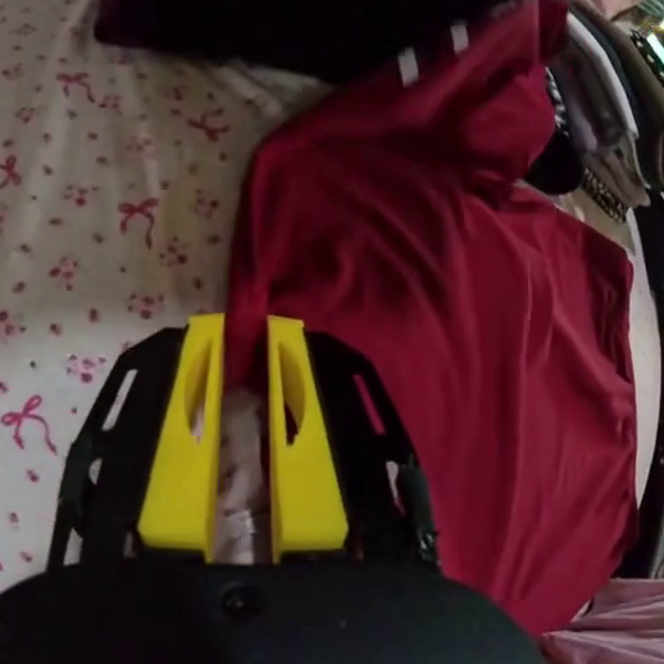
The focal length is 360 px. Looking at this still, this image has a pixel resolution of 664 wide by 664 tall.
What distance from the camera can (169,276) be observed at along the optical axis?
0.16 m

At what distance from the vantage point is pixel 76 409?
0.13 m

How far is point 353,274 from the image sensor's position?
0.21 metres

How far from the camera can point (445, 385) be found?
23.4 cm

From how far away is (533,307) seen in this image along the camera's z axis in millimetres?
297

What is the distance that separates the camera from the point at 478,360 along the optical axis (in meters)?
0.25

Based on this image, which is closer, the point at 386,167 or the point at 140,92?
the point at 140,92

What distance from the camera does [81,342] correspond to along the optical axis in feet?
0.44

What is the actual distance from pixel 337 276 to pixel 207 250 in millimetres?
76

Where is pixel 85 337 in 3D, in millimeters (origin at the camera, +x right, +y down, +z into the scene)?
(-108, 3, 134)

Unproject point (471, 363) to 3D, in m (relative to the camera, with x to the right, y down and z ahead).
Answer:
(0.098, 0.022, 0.249)

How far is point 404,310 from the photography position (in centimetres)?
22.5

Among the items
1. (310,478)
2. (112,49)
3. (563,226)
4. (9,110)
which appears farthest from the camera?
(563,226)

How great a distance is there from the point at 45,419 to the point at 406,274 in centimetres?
21.6

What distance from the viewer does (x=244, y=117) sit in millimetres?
193

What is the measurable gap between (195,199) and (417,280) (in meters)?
0.14

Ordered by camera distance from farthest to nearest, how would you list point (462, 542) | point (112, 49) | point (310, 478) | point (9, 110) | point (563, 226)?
point (563, 226) > point (462, 542) > point (112, 49) > point (9, 110) > point (310, 478)

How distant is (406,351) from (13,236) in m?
0.22

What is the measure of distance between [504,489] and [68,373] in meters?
0.29

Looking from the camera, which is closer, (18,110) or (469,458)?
(18,110)

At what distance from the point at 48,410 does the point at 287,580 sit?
0.14 m

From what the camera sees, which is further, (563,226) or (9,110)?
(563,226)

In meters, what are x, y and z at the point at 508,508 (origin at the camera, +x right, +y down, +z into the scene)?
(0.141, 0.132, 0.248)
